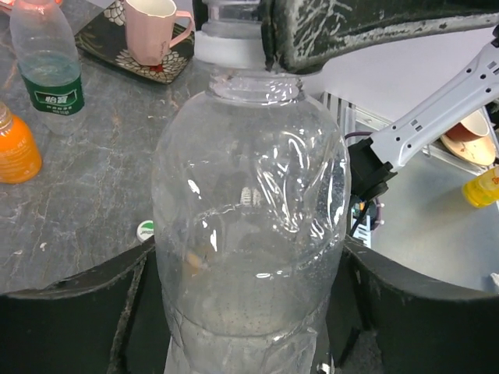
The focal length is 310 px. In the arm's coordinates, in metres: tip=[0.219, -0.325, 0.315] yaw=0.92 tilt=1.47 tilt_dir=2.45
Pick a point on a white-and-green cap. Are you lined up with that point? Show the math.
White-and-green cap: pixel (146, 229)
Where the gripper would land if lowered straight down: (250, 226)
Gap right in the image ~ -0.068 m
Gap up in the image ~ 0.122 m
Image right, in the arm's axes = (cos(yaw), sin(yaw)) = (cos(0.92), sin(0.92)) = (0.606, 0.796)
Image up, in the arm's axes = (-sin(yaw), cos(yaw)) = (-0.796, 0.606)
Move = gap right * image right + gap up * image up = -0.068 * (0.606, 0.796) + 0.122 * (-0.796, 0.606) = (-0.138, 0.020) m
Goal = tip + move = (0.219, -0.325) + (-0.138, 0.020) = (0.081, -0.305) m
Length of the move = sqrt((-0.138)**2 + 0.020**2) = 0.139 m
Lined up (within 0.02 m)? 0.139 >= 0.02, so no
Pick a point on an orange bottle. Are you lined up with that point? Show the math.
Orange bottle: pixel (15, 149)
Where the gripper would land if lowered straight down: (250, 226)
Gap right in the image ~ -0.228 m
Gap up in the image ~ 0.174 m
Image right, in the arm's axes = (cos(yaw), sin(yaw)) = (cos(0.92), sin(0.92)) = (0.606, 0.796)
Image up, in the arm's axes = (-sin(yaw), cos(yaw)) = (-0.796, 0.606)
Move = gap right * image right + gap up * image up = -0.228 * (0.606, 0.796) + 0.174 * (-0.796, 0.606) = (-0.277, -0.076) m
Goal = tip + move = (0.219, -0.325) + (-0.277, -0.076) = (-0.058, -0.401) m
Length of the move = sqrt((-0.277)**2 + (-0.076)**2) = 0.287 m
Lined up (within 0.02 m)? 0.287 >= 0.02, so no
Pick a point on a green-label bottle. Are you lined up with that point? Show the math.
Green-label bottle: pixel (47, 70)
Where the gripper would land if lowered straight down: (250, 226)
Gap right in the image ~ -0.208 m
Gap up in the image ~ 0.254 m
Image right, in the arm's axes = (cos(yaw), sin(yaw)) = (cos(0.92), sin(0.92)) = (0.606, 0.796)
Image up, in the arm's axes = (-sin(yaw), cos(yaw)) = (-0.796, 0.606)
Move = gap right * image right + gap up * image up = -0.208 * (0.606, 0.796) + 0.254 * (-0.796, 0.606) = (-0.328, -0.012) m
Goal = tip + move = (0.219, -0.325) + (-0.328, -0.012) = (-0.109, -0.337) m
Length of the move = sqrt((-0.328)**2 + (-0.012)**2) = 0.328 m
Lined up (within 0.02 m)? 0.328 >= 0.02, so no
